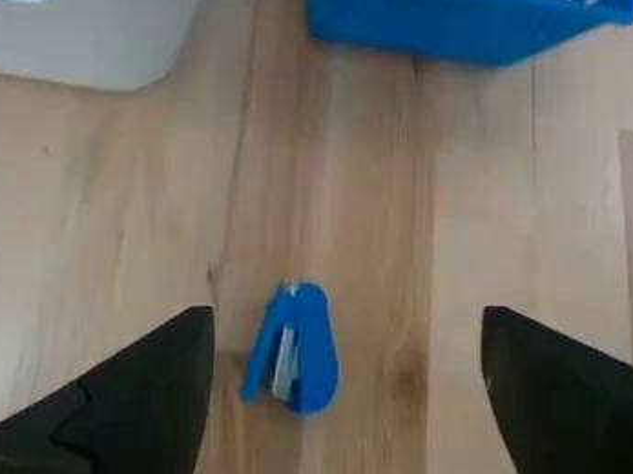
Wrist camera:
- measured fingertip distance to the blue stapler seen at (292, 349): 3.0 in.
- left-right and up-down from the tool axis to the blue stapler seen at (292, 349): Left 0.5 in, down 1.6 in.
